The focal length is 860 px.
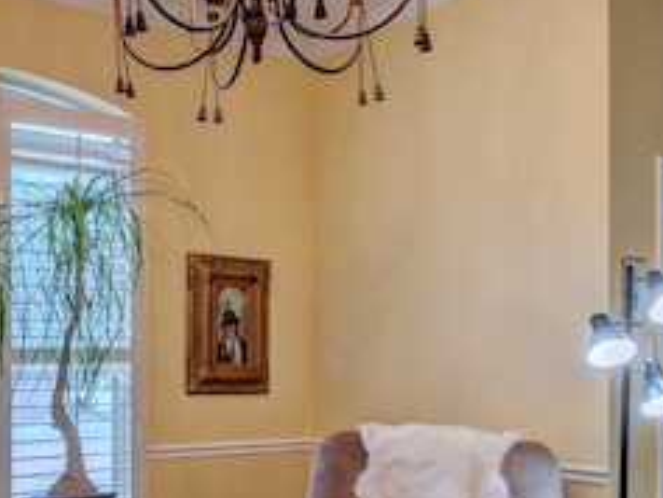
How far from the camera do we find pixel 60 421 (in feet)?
10.4

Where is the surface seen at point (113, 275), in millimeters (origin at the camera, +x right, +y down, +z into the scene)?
(-986, 116, 3809)

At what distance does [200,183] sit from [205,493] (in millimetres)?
1534

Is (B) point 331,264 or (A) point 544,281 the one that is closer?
(A) point 544,281

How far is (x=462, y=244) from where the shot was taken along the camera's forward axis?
400 cm

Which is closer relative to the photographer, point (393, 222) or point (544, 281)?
point (544, 281)

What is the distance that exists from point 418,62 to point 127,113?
1.36 metres

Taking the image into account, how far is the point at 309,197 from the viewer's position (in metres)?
4.76

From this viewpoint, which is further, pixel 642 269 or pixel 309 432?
pixel 309 432

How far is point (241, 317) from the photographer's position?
437 cm

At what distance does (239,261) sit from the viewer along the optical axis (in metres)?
4.39

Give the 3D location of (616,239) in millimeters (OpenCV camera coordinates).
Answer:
(1030, -12, 3516)

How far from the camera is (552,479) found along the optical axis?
3211 mm

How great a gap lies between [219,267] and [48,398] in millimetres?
1119

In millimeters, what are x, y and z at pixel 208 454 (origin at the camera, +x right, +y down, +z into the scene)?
(-605, 1012, 4135)

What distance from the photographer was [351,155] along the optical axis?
4.60 meters

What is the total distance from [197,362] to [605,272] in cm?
183

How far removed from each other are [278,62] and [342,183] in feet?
2.37

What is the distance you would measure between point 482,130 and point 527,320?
847mm

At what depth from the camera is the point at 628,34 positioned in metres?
3.67

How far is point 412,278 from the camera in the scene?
4197 mm
